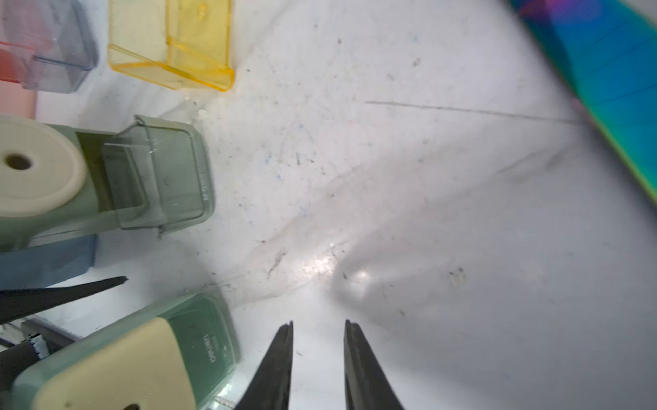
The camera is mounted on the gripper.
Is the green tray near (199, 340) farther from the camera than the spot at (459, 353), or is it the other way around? My answer is the green tray near (199, 340).
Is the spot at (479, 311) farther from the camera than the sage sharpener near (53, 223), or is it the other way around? My answer is the sage sharpener near (53, 223).
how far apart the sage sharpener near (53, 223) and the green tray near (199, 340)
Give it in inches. Best guess: 4.0 in.
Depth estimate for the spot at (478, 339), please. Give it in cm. The camera is 8.8 cm from the spot at (478, 339).
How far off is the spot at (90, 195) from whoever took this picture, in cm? Approximately 13.9 cm.
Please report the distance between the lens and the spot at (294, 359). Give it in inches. Somewhere near 5.2 in.
